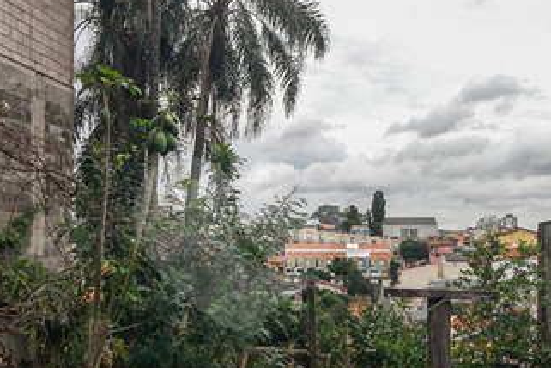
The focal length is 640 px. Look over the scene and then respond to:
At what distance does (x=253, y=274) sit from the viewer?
496 centimetres

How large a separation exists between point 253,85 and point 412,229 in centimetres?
5255

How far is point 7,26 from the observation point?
7.90 meters

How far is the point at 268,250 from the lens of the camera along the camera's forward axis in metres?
5.22

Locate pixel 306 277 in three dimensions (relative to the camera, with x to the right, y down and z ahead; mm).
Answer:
(414, 1333, 8880)

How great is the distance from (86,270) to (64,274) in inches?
23.1

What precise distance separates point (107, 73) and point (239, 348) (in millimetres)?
2202

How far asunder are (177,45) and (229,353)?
9.58m

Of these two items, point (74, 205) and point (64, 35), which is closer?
point (74, 205)

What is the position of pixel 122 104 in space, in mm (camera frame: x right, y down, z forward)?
(-2737, -1382, 11365)

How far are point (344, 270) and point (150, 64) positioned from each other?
477 inches

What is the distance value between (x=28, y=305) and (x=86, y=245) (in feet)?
6.89

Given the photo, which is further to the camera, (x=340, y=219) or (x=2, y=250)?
(x=340, y=219)

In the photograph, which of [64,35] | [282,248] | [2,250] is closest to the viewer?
[282,248]

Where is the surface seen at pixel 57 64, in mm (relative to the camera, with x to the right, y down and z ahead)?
(-3055, -1633, 8918)

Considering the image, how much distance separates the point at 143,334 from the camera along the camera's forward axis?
15.4 feet

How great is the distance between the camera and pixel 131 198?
5.64m

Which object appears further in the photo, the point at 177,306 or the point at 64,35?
the point at 64,35

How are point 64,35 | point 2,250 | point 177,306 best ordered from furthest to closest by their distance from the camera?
point 64,35 → point 2,250 → point 177,306

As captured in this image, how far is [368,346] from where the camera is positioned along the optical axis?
7687 mm

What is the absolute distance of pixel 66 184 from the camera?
11.6 ft

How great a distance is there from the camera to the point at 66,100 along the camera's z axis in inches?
357

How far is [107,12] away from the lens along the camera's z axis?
41.4ft
